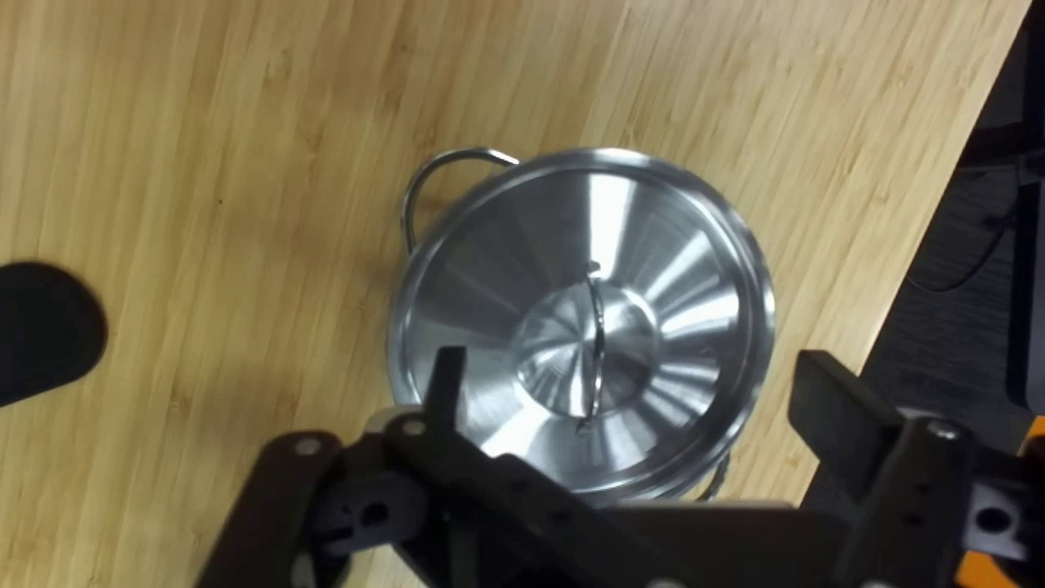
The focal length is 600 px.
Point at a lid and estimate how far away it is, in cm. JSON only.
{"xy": [554, 319], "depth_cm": 17.5}
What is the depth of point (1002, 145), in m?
0.375
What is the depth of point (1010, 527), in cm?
11.3
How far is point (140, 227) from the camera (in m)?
0.217
